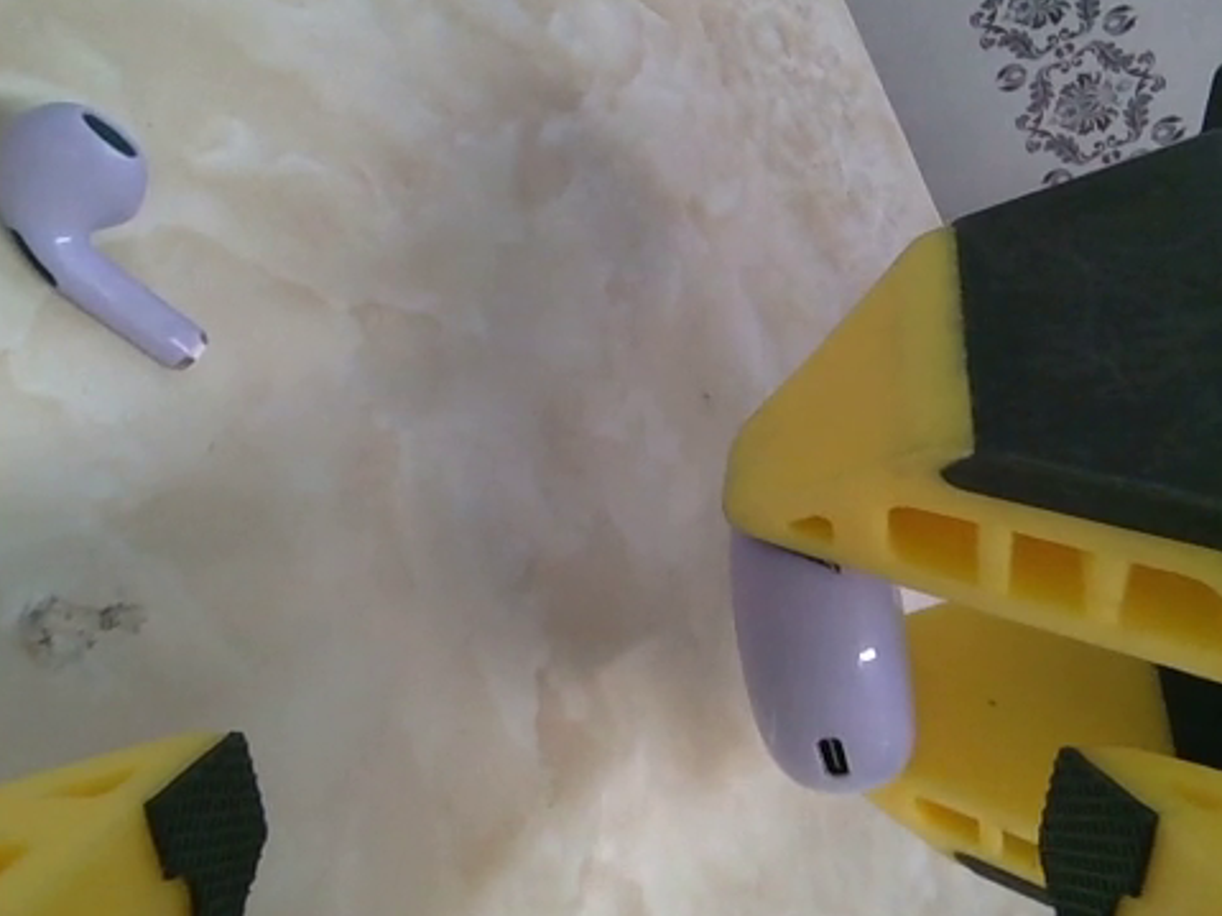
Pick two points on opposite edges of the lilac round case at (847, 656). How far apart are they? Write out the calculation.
Actual size ≈ 2.0 cm
Endpoints: (743, 669), (908, 650)
Size in pixels = √((908 − 743)² + (669 − 650)²) = 166 px
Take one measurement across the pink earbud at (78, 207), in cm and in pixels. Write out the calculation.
Actual size ≈ 2.7 cm
Endpoints: (42, 105), (124, 339)
Size in pixels = √((124 − 42)² + (339 − 105)²) = 248 px
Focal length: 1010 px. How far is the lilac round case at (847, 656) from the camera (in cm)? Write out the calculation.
Depth = focal length × actual size / size in pixels = 1010 × 2.0 / 166 = 12.2 cm
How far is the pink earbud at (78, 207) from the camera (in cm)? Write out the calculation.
Depth = focal length × actual size / size in pixels = 1010 × 2.7 / 248 = 11.0 cm
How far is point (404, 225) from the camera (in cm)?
17.1
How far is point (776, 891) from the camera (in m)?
0.188
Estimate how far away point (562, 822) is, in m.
0.152
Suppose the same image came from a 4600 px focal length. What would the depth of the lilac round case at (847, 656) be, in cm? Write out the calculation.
Depth = focal length × actual size / size in pixels = 4600 × 2.0 / 166 = 55.4 cm
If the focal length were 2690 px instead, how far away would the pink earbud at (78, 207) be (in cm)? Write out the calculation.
Depth = focal length × actual size / size in pixels = 2690 × 2.7 / 248 = 29.3 cm
